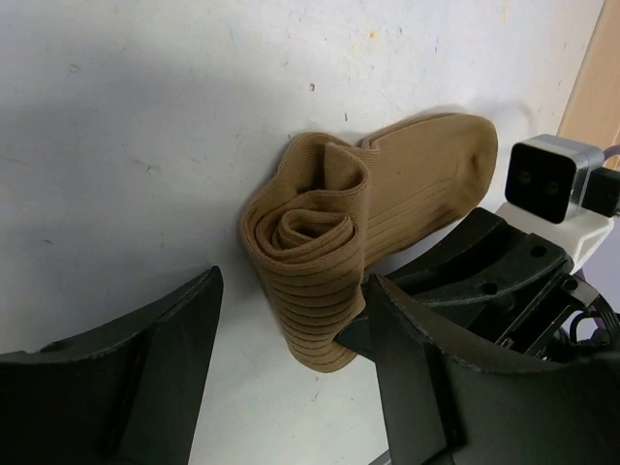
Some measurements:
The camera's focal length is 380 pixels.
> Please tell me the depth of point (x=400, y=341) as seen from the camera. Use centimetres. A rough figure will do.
10 centimetres
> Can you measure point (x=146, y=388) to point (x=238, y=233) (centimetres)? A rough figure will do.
8 centimetres
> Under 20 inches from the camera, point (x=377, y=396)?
Yes
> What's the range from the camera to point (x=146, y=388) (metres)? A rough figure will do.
0.08 metres
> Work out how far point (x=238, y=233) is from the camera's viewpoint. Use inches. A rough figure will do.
6 inches
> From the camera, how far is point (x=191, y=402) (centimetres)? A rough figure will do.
11 centimetres
